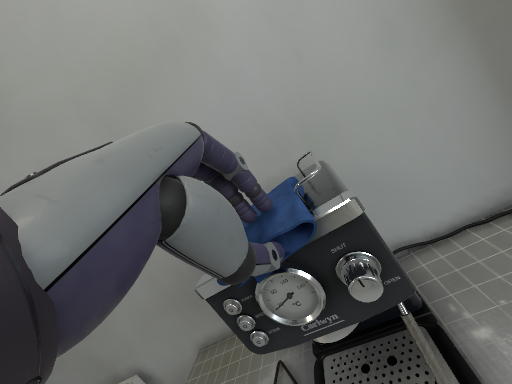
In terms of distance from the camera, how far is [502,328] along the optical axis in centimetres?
28.4

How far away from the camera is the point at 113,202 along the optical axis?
5.8cm

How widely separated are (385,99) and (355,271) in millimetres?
370

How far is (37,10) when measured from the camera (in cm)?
47.2

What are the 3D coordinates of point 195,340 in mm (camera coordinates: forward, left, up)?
(678, 188, -462)

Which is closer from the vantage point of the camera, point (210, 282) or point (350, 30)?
point (210, 282)

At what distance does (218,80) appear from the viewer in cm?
45.1

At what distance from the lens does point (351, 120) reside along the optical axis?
0.431m

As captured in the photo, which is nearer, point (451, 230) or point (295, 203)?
point (295, 203)

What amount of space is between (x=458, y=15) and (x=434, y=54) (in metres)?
0.060

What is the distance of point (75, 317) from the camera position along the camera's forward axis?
0.050 m

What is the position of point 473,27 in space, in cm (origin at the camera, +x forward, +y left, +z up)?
(36.2, -36.1, 27.3)

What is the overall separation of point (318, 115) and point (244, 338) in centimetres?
39.9

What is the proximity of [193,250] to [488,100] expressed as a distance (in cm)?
56.1

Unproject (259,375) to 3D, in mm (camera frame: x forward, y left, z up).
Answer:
(461, -7, -388)

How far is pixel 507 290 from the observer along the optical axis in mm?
315

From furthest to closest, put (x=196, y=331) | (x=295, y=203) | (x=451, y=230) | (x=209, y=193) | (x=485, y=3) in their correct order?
(x=196, y=331) > (x=451, y=230) > (x=485, y=3) > (x=295, y=203) > (x=209, y=193)

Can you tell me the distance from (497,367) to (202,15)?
696 millimetres

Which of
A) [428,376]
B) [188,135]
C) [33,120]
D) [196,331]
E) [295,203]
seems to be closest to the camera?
[188,135]

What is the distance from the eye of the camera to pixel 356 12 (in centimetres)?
38.2

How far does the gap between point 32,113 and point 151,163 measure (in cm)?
72.7

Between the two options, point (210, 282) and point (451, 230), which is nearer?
point (210, 282)

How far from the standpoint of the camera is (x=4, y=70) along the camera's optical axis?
52.6 centimetres
